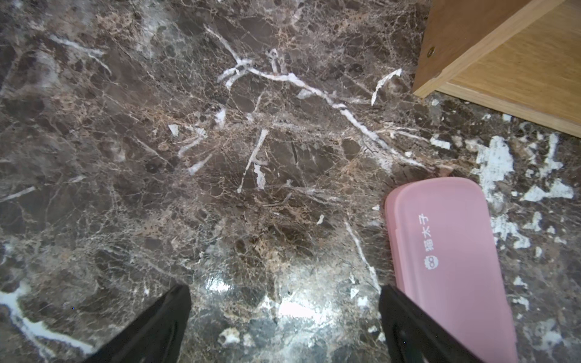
What distance lies between the pink case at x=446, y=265 and the tips of the gripper, in cm? Reply in plain English.
The gap is 13.5cm.

